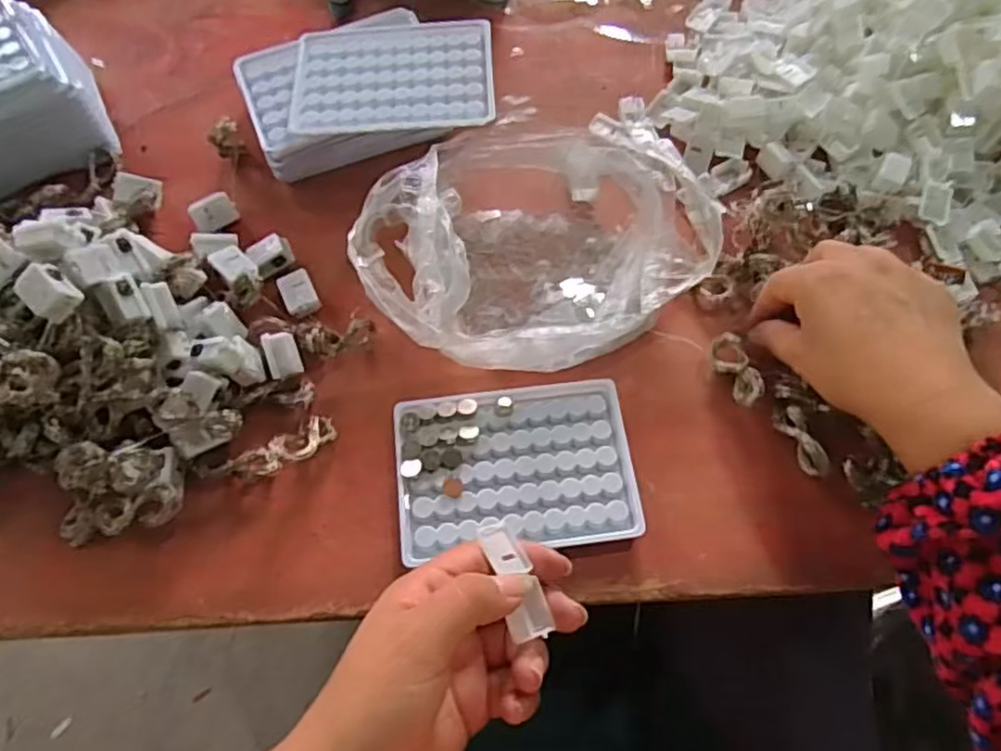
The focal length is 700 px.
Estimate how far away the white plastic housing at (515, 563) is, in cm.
32.1
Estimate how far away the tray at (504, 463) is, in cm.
39.2
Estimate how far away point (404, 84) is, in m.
0.45
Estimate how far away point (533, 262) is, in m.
0.41
